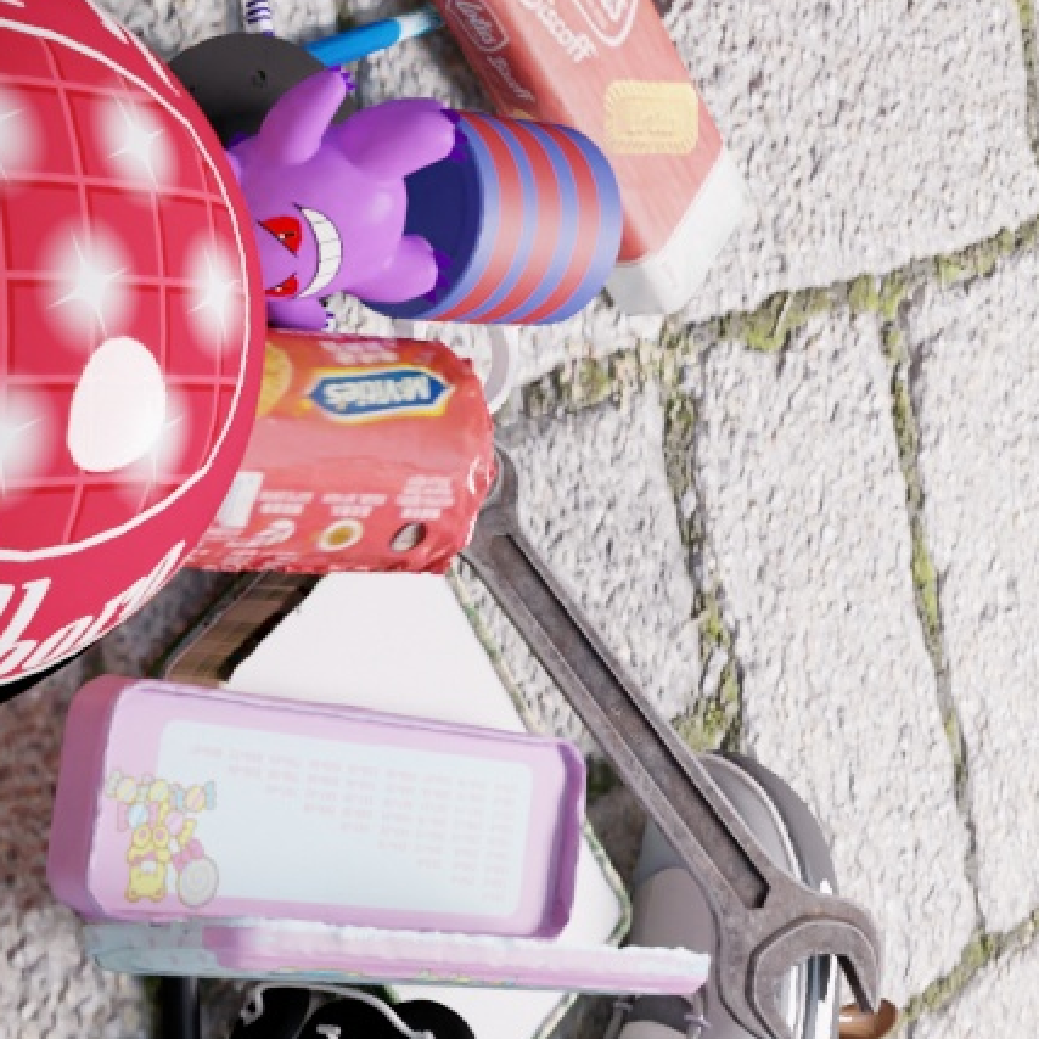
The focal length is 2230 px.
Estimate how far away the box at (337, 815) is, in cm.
68.7
